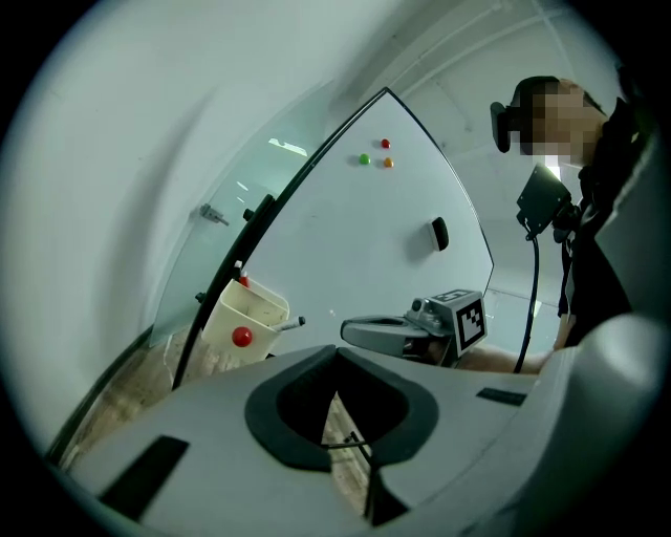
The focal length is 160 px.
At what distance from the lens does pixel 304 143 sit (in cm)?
117.9

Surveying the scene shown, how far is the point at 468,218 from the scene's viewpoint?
56.3 cm

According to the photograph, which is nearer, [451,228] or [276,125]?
[451,228]

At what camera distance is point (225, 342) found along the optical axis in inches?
7.99

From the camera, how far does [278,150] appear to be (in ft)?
3.228

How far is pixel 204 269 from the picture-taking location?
2.998 feet

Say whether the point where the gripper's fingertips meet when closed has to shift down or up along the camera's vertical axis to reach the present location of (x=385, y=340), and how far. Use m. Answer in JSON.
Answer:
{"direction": "down", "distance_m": 0.027}

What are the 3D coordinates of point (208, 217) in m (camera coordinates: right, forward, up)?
(-0.731, 0.745, 0.288)

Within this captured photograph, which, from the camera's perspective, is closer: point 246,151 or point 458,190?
point 458,190

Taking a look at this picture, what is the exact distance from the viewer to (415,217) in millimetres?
439

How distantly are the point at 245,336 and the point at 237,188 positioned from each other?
1.012 m

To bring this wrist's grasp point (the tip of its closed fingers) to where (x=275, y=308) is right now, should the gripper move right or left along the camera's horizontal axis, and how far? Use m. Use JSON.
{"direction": "left", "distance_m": 0.120}

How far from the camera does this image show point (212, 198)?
28.41 inches

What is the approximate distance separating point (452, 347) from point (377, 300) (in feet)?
0.927

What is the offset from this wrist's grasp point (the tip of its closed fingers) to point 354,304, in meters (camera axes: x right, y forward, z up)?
(0.043, 0.293, -0.043)

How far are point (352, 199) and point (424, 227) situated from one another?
0.262m

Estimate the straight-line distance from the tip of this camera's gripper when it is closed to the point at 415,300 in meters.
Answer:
0.158

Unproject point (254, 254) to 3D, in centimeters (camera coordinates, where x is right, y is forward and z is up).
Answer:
(-16.5, 30.2, 2.7)

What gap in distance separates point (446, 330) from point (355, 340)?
0.108 metres

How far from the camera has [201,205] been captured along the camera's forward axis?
68.5 cm

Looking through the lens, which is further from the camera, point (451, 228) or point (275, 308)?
point (451, 228)

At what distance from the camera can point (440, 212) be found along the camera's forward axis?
1.581 feet

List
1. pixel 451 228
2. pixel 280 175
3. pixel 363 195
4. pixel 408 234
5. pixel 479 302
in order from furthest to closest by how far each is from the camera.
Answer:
pixel 280 175 > pixel 451 228 > pixel 408 234 > pixel 363 195 > pixel 479 302

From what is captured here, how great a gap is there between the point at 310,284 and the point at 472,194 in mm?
3288

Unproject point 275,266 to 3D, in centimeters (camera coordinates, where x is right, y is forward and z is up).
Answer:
(-12.6, 32.0, 0.1)

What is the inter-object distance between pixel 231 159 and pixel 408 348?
1132 mm

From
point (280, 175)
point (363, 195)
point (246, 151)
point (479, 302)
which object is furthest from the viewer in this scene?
point (280, 175)
